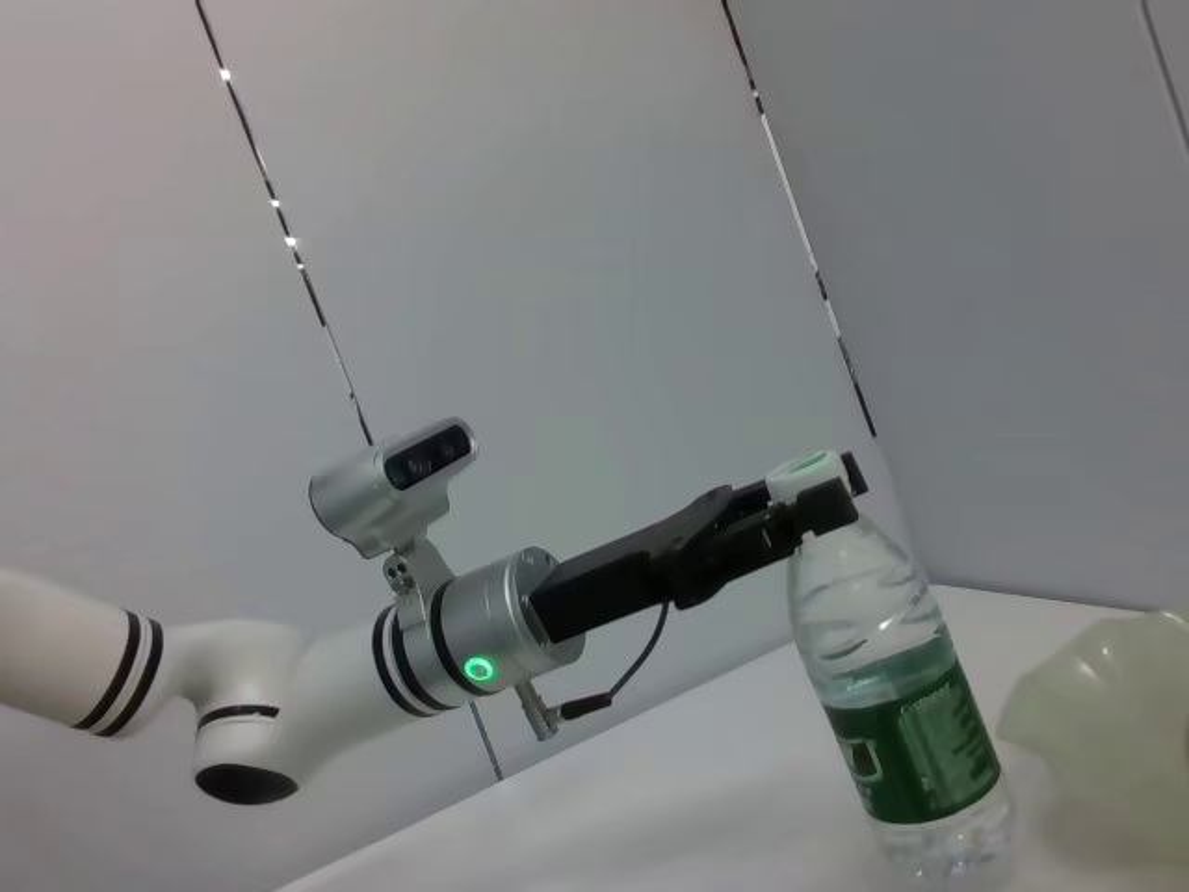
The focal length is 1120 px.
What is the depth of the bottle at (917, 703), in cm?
46.1
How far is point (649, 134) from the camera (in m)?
0.93
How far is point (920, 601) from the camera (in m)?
0.46
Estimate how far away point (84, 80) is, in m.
0.81
